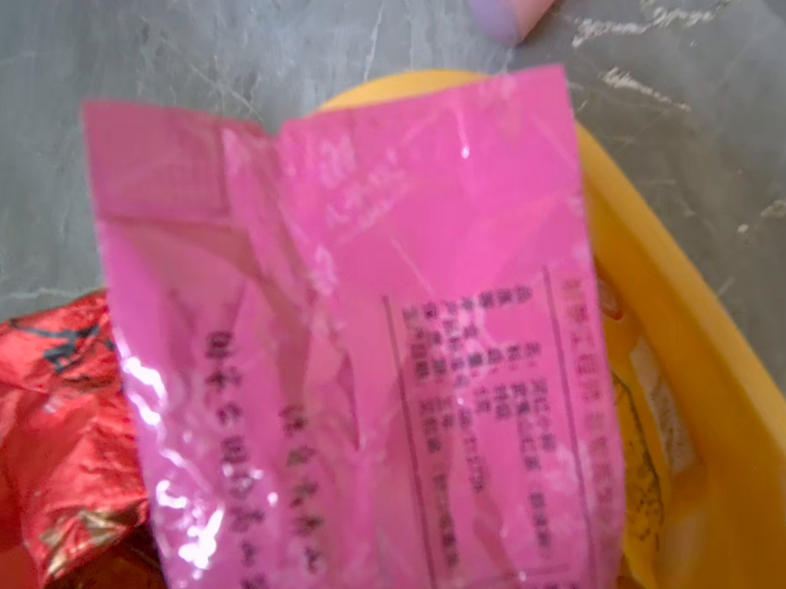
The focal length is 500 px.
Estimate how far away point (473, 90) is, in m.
0.06
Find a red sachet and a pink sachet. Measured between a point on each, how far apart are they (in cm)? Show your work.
Red sachet: pixel (16, 394), depth ≈ 10.2 cm
Pink sachet: pixel (349, 270), depth ≈ 5.7 cm
Difference in the image plane ≈ 7.8 cm
Depth difference = 10.2 - 5.7 = 4.5 cm
Total distance = sqrt(difference in the image plane^2 + depth difference^2) = sqrt(7.8^2 + 4.5^2) = 9.0 cm
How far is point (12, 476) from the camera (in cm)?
10.2
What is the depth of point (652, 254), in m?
0.10
